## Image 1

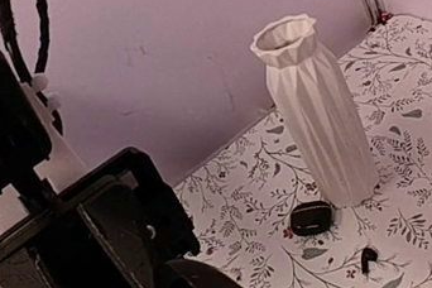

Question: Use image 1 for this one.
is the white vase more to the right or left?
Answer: right

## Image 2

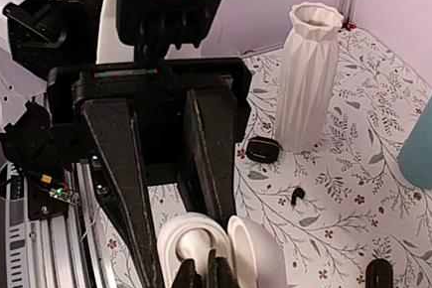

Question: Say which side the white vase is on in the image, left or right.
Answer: right

